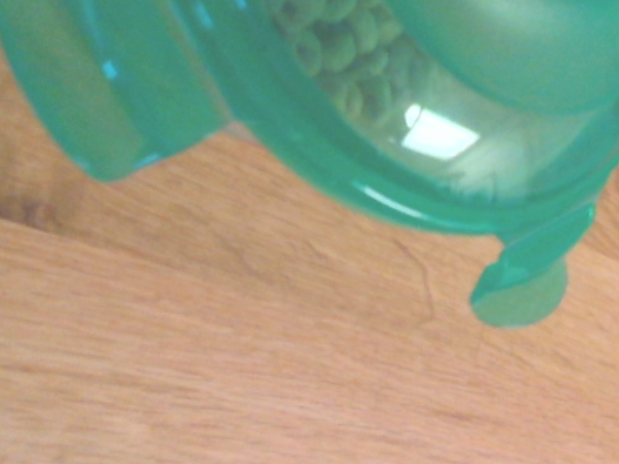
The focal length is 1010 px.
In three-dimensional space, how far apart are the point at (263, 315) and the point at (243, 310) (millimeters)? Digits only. 7
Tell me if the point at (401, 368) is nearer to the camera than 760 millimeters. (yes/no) Yes
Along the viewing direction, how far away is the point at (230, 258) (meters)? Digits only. 0.275
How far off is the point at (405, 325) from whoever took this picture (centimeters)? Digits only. 31.5
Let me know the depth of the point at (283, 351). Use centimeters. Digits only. 28.7
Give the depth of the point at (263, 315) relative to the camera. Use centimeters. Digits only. 28.2
